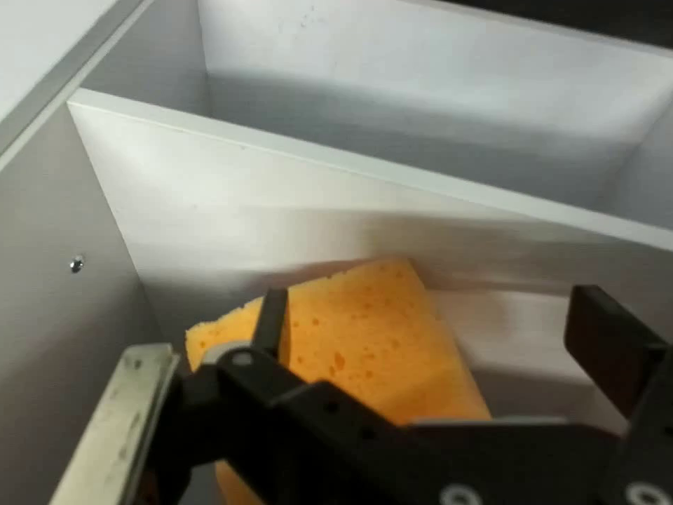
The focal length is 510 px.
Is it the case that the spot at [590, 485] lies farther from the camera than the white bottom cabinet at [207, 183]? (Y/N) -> N.
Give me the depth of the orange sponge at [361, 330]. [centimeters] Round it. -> 19
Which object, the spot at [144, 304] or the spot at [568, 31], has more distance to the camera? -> spot at [144, 304]
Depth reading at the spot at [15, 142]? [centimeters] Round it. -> 18
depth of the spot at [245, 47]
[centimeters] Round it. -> 29
